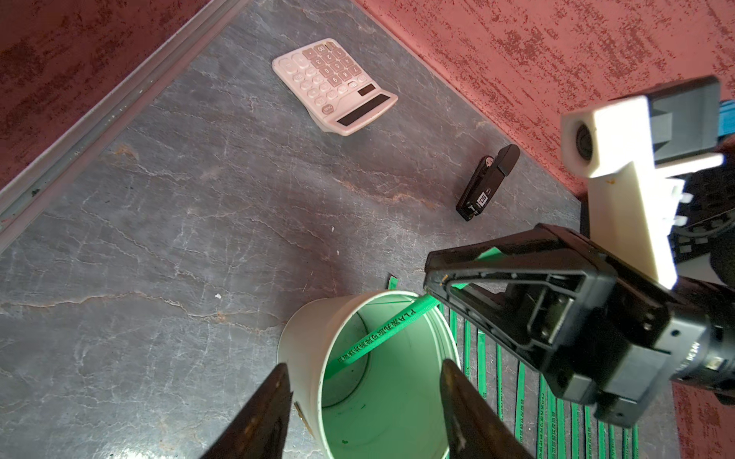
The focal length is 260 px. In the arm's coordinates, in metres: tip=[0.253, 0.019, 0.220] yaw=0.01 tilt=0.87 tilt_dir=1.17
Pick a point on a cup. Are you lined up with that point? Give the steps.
Cup: at (301, 377)
Going straight down, the gripper lands at: (319, 353)
Error right in the picture ~ -0.003 m
Error up in the picture ~ -0.017 m
Picture right, in the arm's axes = (cos(yaw), sin(yaw)) = (cos(0.01), sin(0.01)) = (1.000, 0.010)
Picture up, in the arm's axes = (-sin(yaw), cos(yaw)) = (-0.010, 1.000)
Move = error right * picture right + error up * picture up = -0.003 * (1.000, 0.010) + (-0.017) * (-0.010, 1.000) = (-0.003, -0.017) m
New position = tip + move = (0.253, 0.019) + (-0.003, -0.017) = (0.250, 0.002) m
Distance to move = sqrt((-0.003)**2 + (-0.017)**2) = 0.017 m
Lined up (within 0.02 m)? 0.017 < 0.02, so yes
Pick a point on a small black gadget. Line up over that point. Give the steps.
Small black gadget: at (487, 183)
Going straight down, the gripper lands at: (319, 353)
Error right in the picture ~ 0.299 m
Error up in the picture ~ 0.211 m
Picture right, in the arm's axes = (cos(yaw), sin(yaw)) = (cos(0.01), sin(0.01)) = (1.000, 0.010)
Picture up, in the arm's axes = (-sin(yaw), cos(yaw)) = (-0.010, 1.000)
Move = error right * picture right + error up * picture up = 0.299 * (1.000, 0.010) + 0.211 * (-0.010, 1.000) = (0.297, 0.214) m
New position = tip + move = (0.253, 0.019) + (0.297, 0.214) = (0.550, 0.233) m
Distance to move = sqrt(0.297**2 + 0.214**2) = 0.366 m
Lined up already (within 0.02 m)? 0.366 >= 0.02, so no
